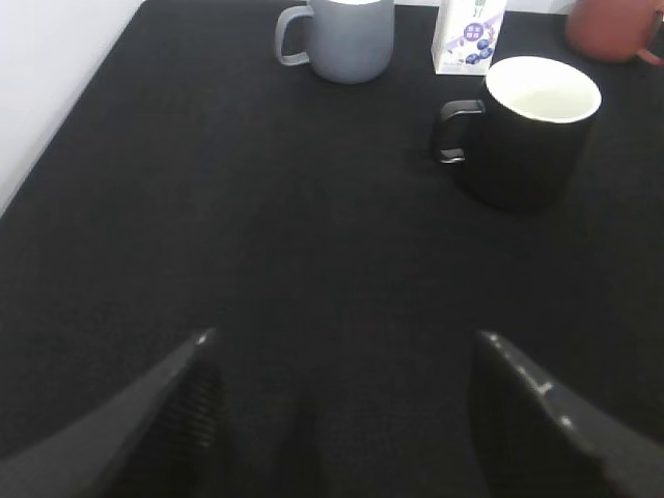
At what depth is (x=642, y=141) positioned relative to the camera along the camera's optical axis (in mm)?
463

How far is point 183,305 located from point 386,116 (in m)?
0.261

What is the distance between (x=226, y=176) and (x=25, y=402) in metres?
0.209

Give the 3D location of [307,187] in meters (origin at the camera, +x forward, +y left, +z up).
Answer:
(0.412, 0.020, 0.036)

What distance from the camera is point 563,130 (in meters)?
0.346

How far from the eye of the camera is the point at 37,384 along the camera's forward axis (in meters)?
0.296

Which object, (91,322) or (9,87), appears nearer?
(91,322)

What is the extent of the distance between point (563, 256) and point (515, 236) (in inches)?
1.41

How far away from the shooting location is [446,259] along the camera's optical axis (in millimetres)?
365

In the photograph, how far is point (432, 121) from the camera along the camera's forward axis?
1.563ft

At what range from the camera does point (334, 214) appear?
39.2 centimetres

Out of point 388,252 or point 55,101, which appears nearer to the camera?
point 388,252

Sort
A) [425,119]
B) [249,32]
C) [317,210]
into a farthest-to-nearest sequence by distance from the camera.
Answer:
1. [249,32]
2. [425,119]
3. [317,210]

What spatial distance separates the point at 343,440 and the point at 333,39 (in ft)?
1.157

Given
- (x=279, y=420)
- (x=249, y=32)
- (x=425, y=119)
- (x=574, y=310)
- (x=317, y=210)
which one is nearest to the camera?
(x=279, y=420)

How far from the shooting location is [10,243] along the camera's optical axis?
0.365 meters

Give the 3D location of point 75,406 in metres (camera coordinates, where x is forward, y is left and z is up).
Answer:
(0.288, 0.143, -0.097)

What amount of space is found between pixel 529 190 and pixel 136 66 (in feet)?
1.312

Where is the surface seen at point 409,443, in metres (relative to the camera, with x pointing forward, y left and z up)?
(0.278, -0.042, -0.115)

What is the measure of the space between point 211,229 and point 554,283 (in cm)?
24.7

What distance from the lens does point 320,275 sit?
0.353 meters

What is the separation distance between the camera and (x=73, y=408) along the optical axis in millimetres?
287
